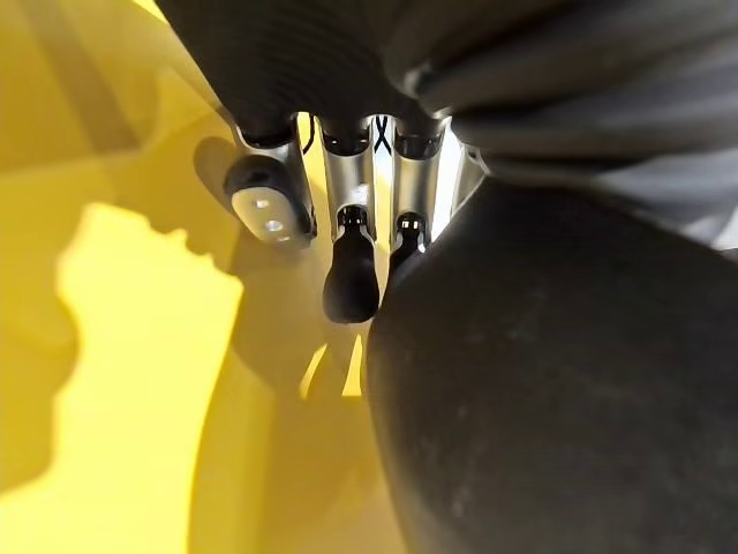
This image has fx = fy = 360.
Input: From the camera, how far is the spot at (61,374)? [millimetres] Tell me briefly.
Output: Depth: 85 mm.
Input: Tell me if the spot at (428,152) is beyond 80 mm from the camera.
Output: Yep
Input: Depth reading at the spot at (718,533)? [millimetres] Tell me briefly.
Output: Roughly 41 mm.
